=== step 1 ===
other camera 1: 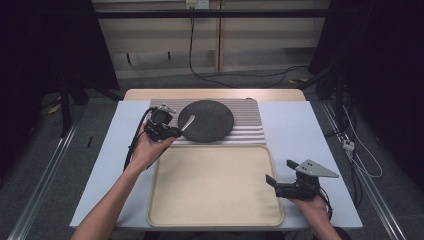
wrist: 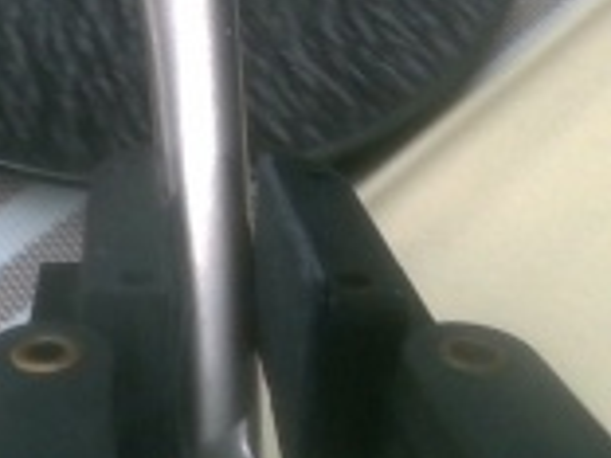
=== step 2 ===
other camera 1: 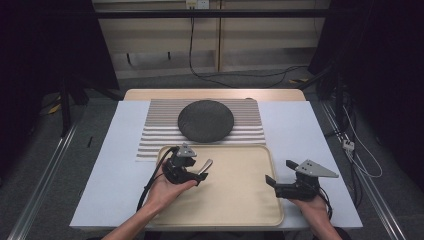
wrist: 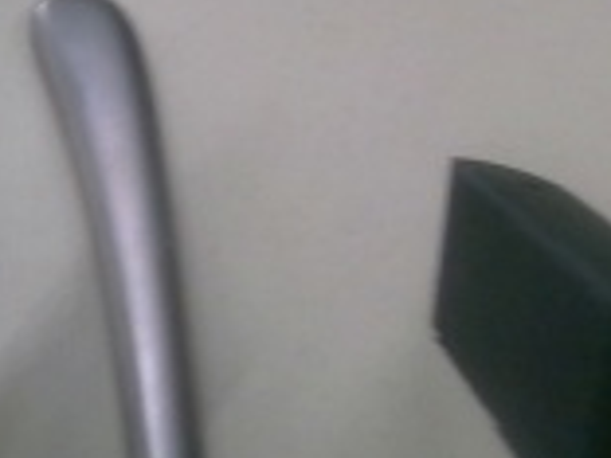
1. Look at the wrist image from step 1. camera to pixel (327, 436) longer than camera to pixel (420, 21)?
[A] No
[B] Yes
[A] No
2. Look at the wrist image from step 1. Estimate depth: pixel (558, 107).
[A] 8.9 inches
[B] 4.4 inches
[A] 8.9 inches
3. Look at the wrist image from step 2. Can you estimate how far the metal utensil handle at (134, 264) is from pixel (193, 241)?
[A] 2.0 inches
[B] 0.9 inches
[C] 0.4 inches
[C] 0.4 inches
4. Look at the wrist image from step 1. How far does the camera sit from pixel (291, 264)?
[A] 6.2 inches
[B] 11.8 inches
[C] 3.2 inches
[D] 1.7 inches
[C] 3.2 inches
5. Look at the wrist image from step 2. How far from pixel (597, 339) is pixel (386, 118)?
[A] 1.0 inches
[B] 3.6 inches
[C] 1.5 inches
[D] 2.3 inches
[B] 3.6 inches
